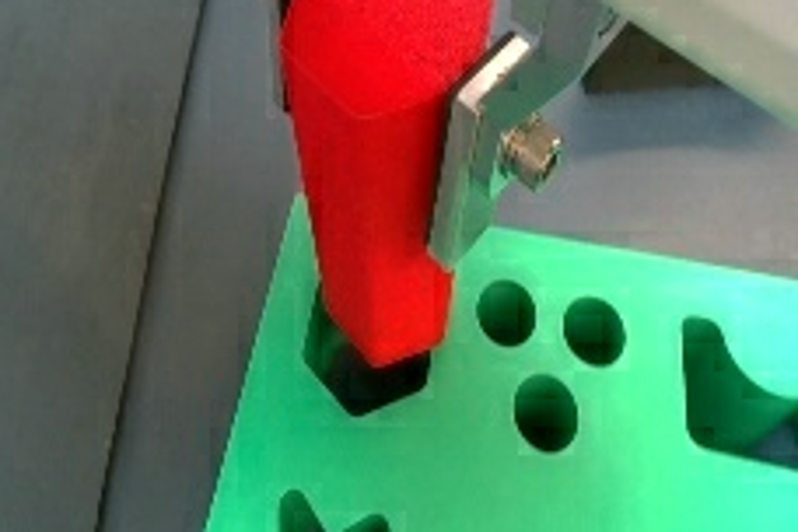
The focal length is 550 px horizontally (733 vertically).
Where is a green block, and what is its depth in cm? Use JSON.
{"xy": [586, 435], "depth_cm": 18.4}
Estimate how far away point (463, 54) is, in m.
0.118
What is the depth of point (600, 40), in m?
0.091
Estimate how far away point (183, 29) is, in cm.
35.5
